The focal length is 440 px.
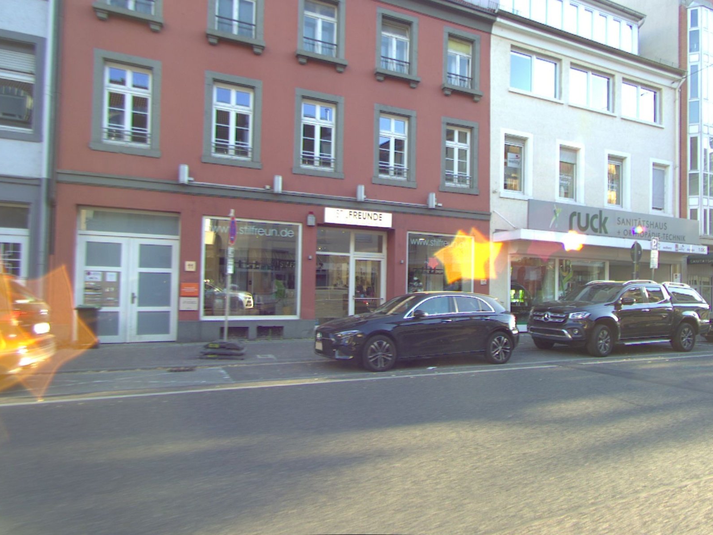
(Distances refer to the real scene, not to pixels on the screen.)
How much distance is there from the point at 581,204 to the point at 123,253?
14897 mm

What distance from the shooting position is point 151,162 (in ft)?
34.5

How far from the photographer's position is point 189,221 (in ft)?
35.4

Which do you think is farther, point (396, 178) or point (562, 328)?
point (396, 178)

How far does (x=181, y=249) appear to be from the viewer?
10.7m

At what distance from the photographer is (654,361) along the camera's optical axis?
988cm

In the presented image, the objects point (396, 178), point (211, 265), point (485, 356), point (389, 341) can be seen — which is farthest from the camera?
point (211, 265)

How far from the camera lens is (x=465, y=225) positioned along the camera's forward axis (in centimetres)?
1391

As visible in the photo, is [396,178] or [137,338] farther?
[396,178]

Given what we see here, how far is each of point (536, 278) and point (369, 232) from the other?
637 centimetres

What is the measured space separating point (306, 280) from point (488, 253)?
243 inches

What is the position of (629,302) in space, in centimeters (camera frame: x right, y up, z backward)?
(703, -86, -1119)

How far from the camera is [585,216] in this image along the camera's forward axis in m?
14.2

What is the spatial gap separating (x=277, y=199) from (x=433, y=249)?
5.66 meters

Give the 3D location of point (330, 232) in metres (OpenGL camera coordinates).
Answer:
(-0.76, 0.99, -12.77)

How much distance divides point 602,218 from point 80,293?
15380 millimetres

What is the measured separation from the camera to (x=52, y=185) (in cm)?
971

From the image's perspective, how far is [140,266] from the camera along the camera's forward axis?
421 inches

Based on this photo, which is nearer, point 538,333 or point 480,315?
point 480,315

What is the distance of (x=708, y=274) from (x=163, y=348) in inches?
845

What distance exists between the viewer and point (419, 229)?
43.5 feet

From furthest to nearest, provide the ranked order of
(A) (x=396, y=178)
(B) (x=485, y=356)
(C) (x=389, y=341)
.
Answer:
(A) (x=396, y=178) > (B) (x=485, y=356) > (C) (x=389, y=341)

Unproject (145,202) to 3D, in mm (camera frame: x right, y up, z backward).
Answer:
(-4966, 1482, -10434)
